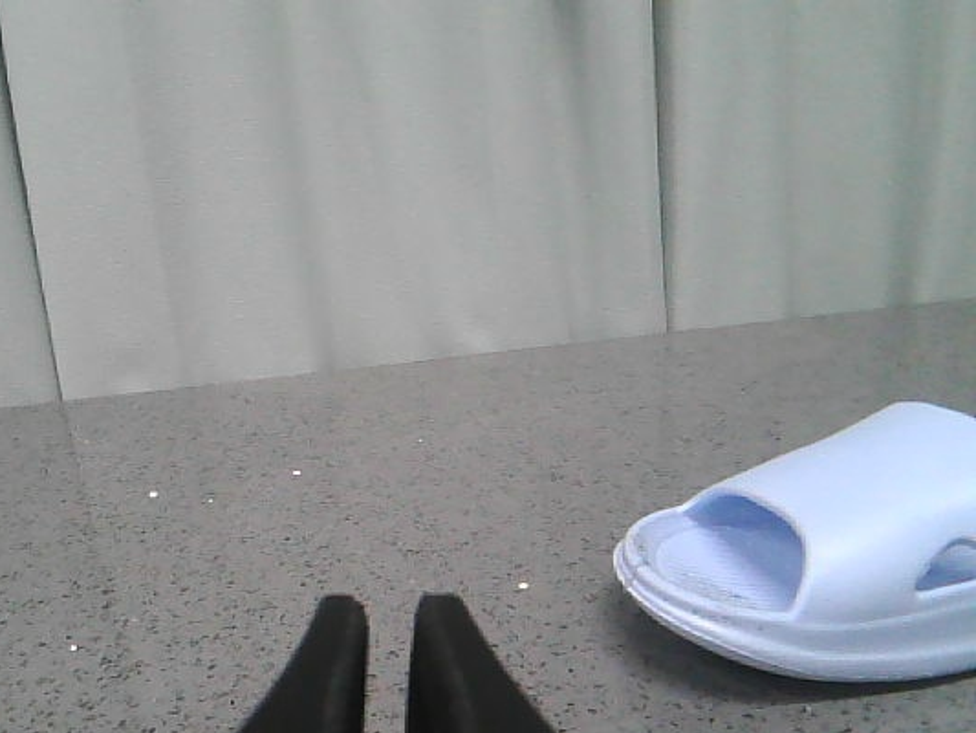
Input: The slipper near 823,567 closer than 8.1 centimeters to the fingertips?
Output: No.
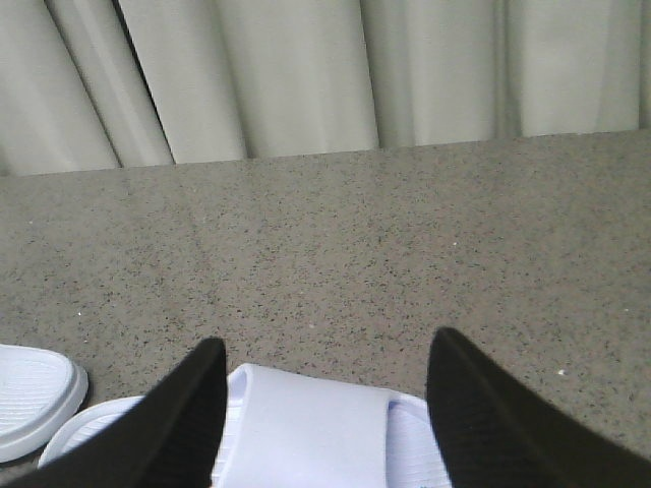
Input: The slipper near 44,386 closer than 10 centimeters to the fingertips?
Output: No.
